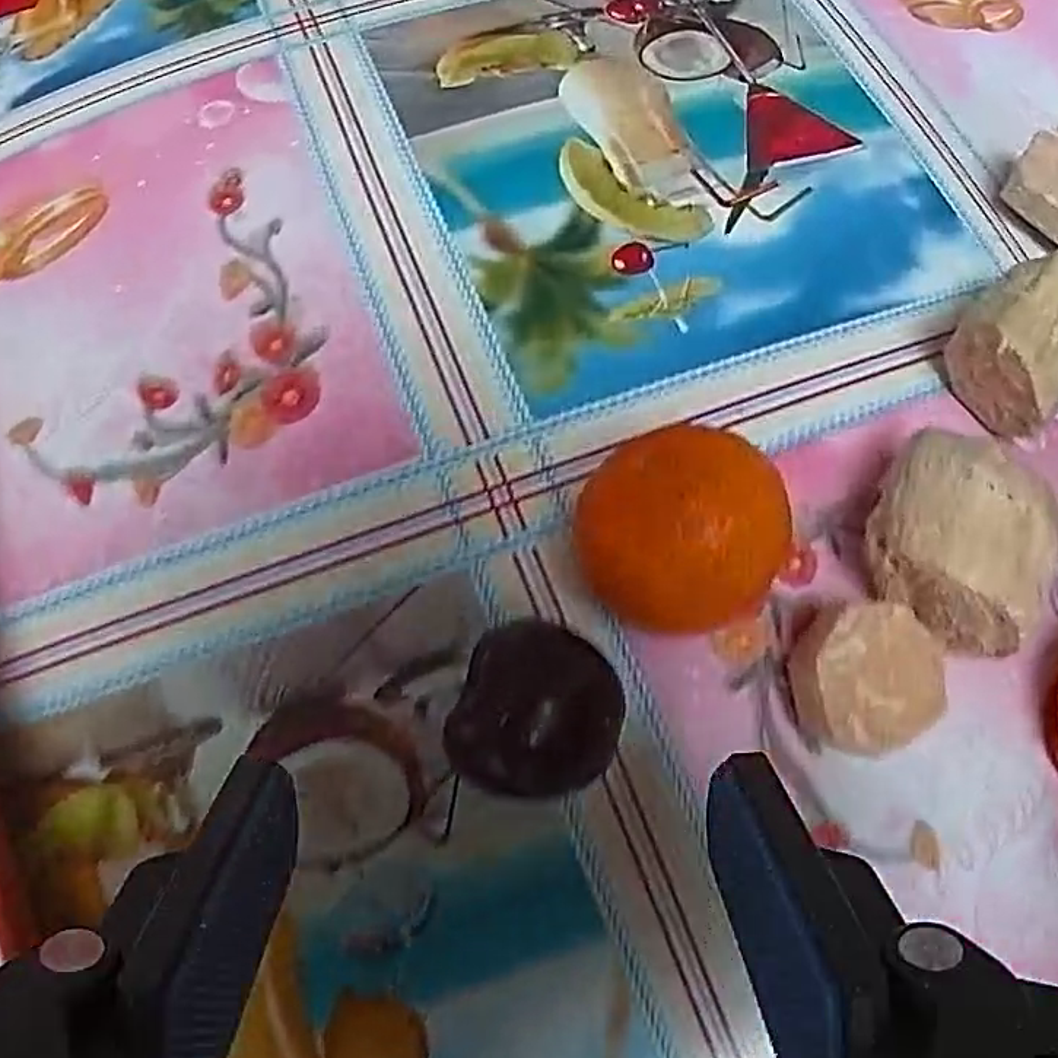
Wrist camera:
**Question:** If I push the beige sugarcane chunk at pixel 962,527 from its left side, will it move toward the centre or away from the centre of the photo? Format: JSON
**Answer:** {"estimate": "away from the centre"}

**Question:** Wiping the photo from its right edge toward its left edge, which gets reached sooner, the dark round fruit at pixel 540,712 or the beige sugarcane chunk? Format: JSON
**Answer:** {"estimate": "the beige sugarcane chunk"}

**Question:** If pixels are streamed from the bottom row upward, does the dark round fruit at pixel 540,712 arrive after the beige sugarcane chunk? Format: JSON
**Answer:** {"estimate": "no"}

